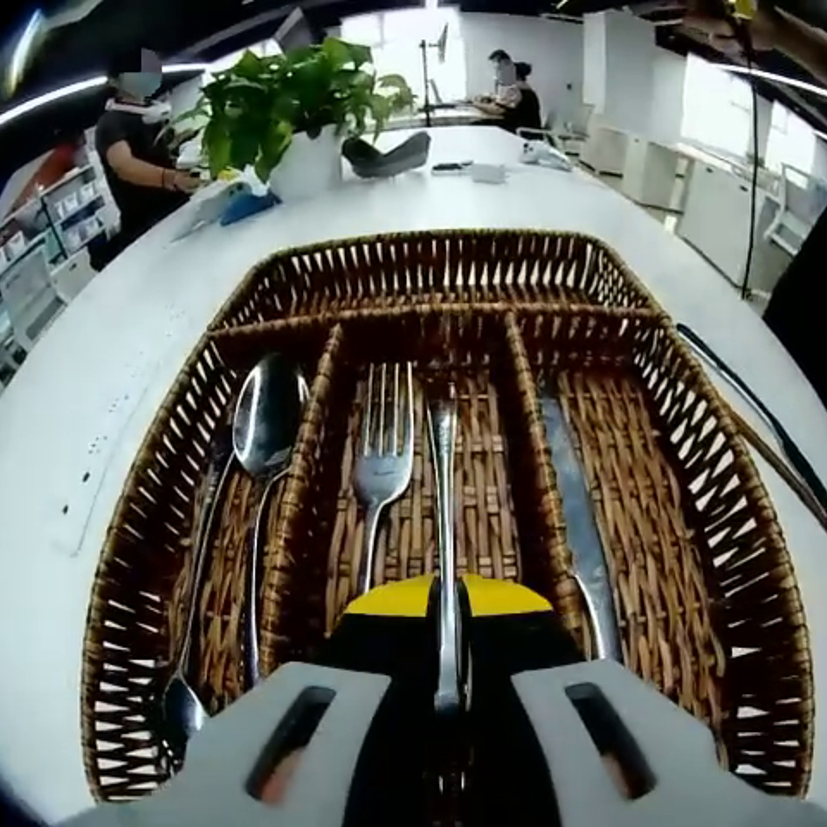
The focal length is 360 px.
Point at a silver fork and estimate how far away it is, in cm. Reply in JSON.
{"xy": [383, 469], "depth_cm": 15.8}
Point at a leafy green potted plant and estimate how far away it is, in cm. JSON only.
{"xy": [298, 124], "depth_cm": 38.3}
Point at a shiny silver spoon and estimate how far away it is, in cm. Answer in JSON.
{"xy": [271, 404], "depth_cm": 16.1}
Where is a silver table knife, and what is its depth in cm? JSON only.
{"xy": [590, 560], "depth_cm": 12.7}
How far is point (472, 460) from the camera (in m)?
0.163
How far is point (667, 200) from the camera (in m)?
2.439
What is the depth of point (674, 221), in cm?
230.4
